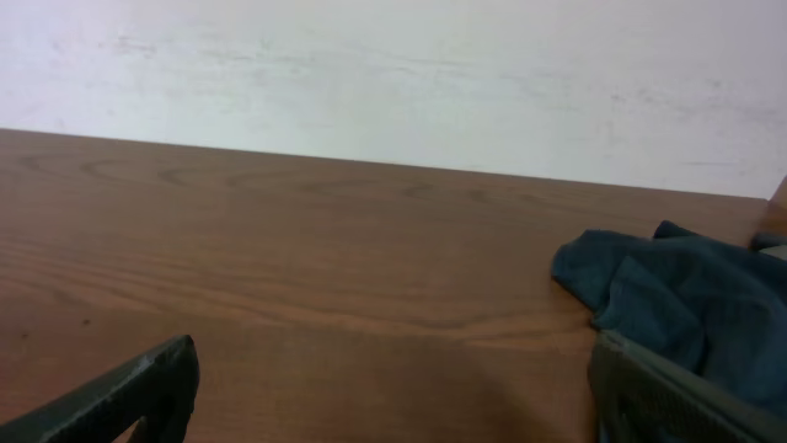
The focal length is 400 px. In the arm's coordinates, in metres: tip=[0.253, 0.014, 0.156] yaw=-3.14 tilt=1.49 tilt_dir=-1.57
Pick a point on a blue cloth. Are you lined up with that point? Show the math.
Blue cloth: pixel (686, 291)
Where the gripper would land if lowered vertically: below the image
Error right in the image ~ 0.229 m
Error up in the image ~ 0.172 m
Image right, in the arm's axes = (cos(yaw), sin(yaw)) = (cos(-3.14), sin(-3.14)) = (-1.000, -0.002)
Image up, in the arm's axes = (-sin(yaw), cos(yaw)) = (0.002, -1.000)
Move = error right * image right + error up * image up = 0.229 * (-1.000, -0.002) + 0.172 * (0.002, -1.000) = (-0.229, -0.172) m
New position = tip + move = (0.253, 0.014) + (-0.229, -0.172) = (0.024, -0.158) m
Length of the move = sqrt((-0.229)**2 + (-0.172)**2) = 0.286 m
Lined up (within 0.02 m)? 0.286 >= 0.02, so no
